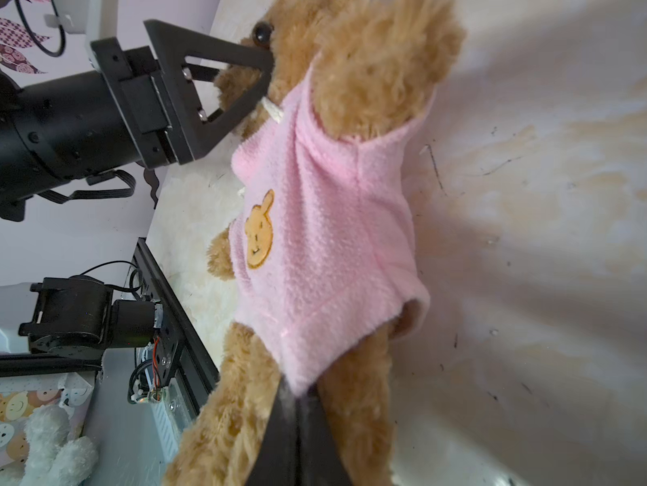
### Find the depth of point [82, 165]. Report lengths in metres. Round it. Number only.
0.16

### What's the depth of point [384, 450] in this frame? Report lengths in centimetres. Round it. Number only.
9

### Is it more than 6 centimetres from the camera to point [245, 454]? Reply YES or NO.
YES

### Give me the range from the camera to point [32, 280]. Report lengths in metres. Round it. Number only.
0.51

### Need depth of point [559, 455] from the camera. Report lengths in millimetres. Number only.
115

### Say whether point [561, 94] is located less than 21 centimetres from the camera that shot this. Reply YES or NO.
YES

